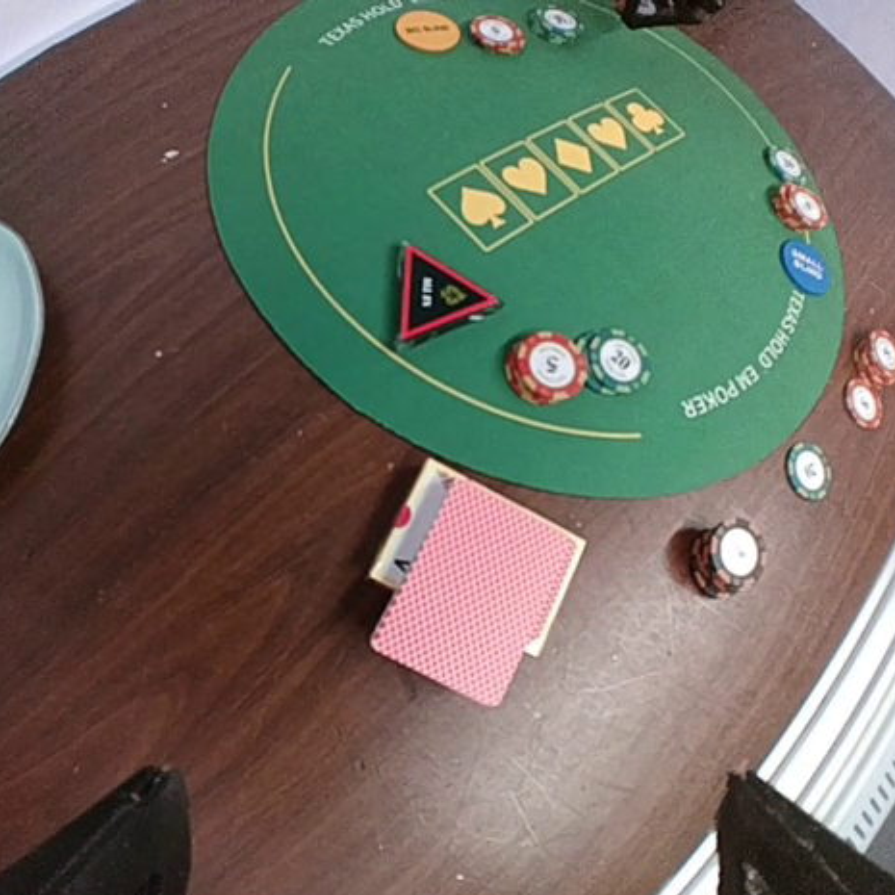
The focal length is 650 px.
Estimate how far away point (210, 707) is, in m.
0.288
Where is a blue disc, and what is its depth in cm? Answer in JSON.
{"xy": [803, 260], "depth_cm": 42.7}
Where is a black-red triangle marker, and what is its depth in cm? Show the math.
Location: (439, 299)
Endpoints: (402, 294), (494, 297)
Apparent size = √((494 − 402)² + (297 − 294)²) = 92 px
Physical size ≈ 5.2 cm
Depth = focal length × physical size / apparent size = 650 × 5.2 / 92 = 36.7 cm
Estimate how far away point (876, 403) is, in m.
0.415
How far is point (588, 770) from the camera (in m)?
0.316
